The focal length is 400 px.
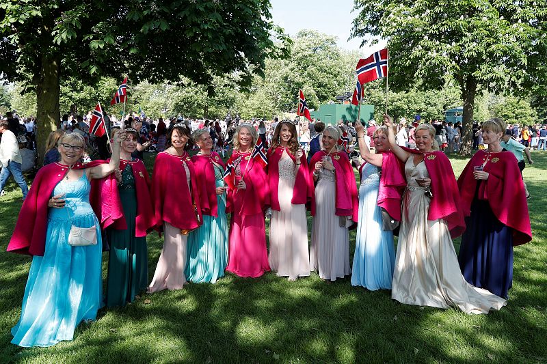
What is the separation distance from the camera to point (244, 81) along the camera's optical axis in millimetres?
14297

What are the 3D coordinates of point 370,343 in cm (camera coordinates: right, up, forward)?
(107, -179, 446)

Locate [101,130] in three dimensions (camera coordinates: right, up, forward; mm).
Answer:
(-2290, 692, 5367)

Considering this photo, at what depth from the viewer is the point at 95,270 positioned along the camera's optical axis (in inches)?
185

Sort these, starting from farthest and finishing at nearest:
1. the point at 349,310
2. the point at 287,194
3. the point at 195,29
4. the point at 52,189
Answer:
the point at 195,29
the point at 287,194
the point at 349,310
the point at 52,189

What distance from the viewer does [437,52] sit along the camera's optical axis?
21.3m

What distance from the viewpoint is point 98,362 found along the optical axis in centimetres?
406

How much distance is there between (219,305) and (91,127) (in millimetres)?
2875

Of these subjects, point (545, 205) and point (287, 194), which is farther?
point (545, 205)

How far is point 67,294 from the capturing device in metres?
4.44

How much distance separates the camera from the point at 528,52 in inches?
854

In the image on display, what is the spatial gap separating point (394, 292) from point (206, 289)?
2659mm

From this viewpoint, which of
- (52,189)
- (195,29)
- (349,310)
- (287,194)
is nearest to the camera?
(52,189)

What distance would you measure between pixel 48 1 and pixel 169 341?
10218mm

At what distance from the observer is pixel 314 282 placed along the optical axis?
20.3ft

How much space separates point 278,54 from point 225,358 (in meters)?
12.8

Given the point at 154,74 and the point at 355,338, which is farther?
the point at 154,74

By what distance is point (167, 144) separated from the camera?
5.91 meters

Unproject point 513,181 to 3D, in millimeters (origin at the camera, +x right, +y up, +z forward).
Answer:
(3161, 9, 5301)

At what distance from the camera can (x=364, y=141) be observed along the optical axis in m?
5.21

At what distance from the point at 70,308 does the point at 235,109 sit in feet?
206

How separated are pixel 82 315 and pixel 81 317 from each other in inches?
1.1

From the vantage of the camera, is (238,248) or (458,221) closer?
(458,221)
